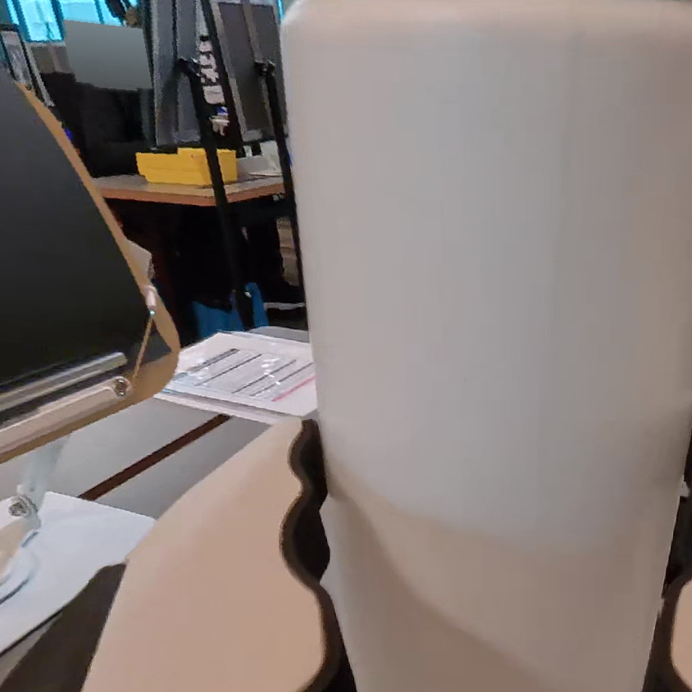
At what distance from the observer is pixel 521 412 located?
0.092m

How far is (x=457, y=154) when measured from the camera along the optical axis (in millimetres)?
84

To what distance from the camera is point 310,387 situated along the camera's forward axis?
83.0cm

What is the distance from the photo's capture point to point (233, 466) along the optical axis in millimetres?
113

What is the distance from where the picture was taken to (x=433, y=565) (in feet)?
0.346

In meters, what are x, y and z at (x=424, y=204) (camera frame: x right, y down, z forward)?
(0.011, -0.017, 0.088)

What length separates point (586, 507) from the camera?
97mm

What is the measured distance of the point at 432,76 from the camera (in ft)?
0.273

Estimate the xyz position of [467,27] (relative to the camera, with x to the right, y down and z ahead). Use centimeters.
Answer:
(1.5, -3.5, 8.0)

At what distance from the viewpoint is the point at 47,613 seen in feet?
1.611

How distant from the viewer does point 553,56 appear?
0.256ft

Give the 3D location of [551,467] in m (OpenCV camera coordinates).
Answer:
(0.031, 0.018, 0.094)
